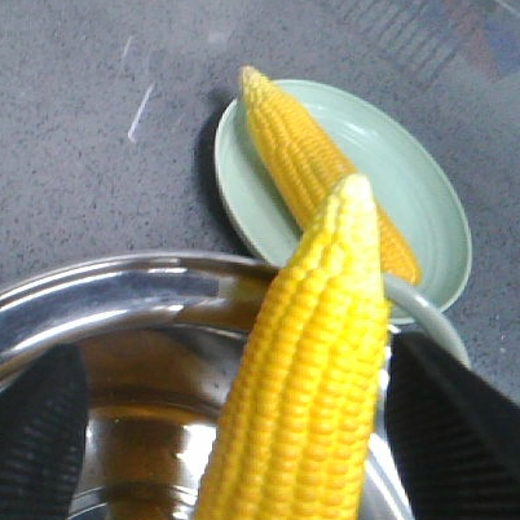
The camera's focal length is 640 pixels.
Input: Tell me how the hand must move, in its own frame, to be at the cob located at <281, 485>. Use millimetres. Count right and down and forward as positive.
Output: 12, 59, 33
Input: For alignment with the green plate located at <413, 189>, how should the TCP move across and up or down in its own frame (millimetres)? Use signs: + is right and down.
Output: 136, 83
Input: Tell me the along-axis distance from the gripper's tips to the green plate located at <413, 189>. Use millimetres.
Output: 341
